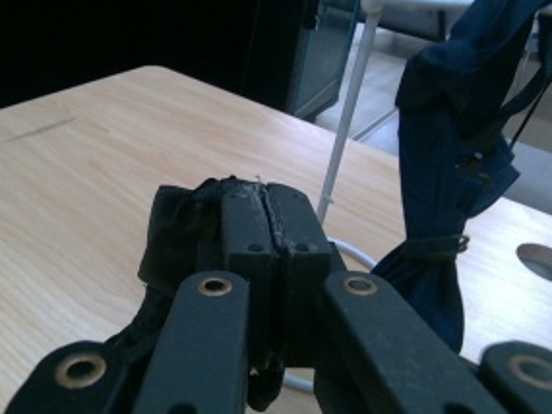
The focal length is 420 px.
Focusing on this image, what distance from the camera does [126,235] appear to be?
32.0 cm

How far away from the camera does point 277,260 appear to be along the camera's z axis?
82mm

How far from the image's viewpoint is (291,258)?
0.261ft

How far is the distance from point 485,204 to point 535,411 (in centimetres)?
15.1

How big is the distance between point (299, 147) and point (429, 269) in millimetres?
315

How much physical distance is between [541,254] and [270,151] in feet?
0.863

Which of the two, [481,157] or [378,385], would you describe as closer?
[378,385]

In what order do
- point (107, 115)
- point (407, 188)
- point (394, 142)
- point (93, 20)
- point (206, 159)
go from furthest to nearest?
point (394, 142)
point (93, 20)
point (107, 115)
point (206, 159)
point (407, 188)

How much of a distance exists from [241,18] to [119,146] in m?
1.024

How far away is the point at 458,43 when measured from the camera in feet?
0.434

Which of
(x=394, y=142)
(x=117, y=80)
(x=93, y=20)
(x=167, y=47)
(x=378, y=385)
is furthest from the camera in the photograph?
(x=394, y=142)

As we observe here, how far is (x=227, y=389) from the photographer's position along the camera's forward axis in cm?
5.0

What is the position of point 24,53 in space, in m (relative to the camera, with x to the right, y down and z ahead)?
(-0.672, -0.412, 1.043)

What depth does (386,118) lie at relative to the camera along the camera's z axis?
2217 millimetres

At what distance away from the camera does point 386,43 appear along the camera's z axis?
337.6 cm

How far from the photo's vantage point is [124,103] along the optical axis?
0.505 meters

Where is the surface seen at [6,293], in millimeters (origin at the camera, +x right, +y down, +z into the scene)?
(-177, 57, 259)

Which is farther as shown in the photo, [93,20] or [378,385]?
[93,20]

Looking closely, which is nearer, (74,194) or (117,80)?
(74,194)

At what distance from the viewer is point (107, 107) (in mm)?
492

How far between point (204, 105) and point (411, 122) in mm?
423

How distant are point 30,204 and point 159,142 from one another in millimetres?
153

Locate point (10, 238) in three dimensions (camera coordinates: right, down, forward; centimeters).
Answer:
(-20.0, 2.4, 29.7)
